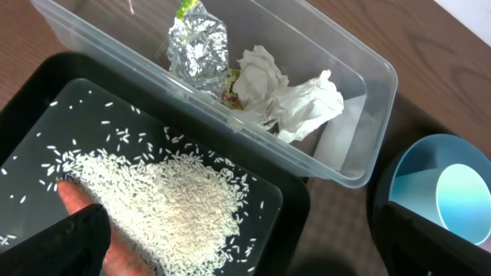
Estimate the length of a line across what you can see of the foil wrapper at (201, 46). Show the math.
Real size ≈ 5.8 cm
Edge pixels: (168, 46), (227, 46)
Size in the image = 227 − 168 = 59 px
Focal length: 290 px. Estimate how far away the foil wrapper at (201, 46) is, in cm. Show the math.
Depth = focal length × real size / size in the image = 290 × 5.8 / 59 = 28.5 cm
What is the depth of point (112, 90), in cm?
27.9
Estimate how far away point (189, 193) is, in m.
0.282
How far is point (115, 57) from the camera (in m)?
0.216
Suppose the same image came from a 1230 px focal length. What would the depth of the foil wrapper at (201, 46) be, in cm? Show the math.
Depth = focal length × real size / size in the image = 1230 × 5.8 / 59 = 120.9 cm
